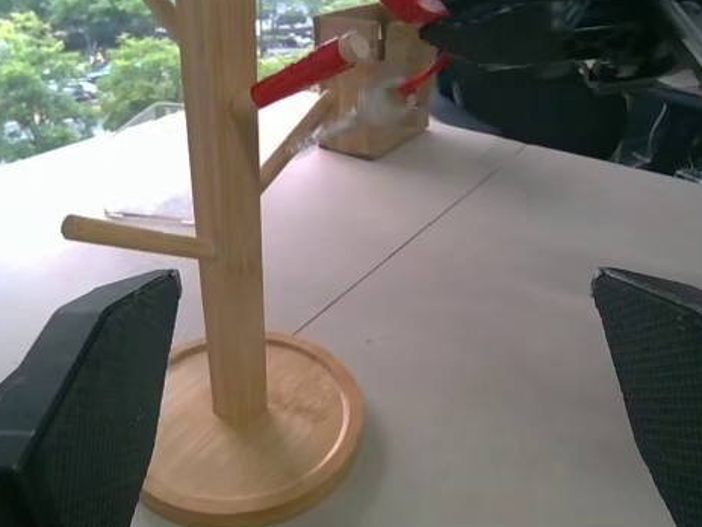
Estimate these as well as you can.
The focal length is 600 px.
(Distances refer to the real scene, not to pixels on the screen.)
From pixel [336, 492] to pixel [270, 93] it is 7.5 inches.
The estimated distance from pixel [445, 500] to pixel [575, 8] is 8.8 inches.
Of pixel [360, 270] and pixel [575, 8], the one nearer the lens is pixel [575, 8].
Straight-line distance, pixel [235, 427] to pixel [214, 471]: 1.1 inches.
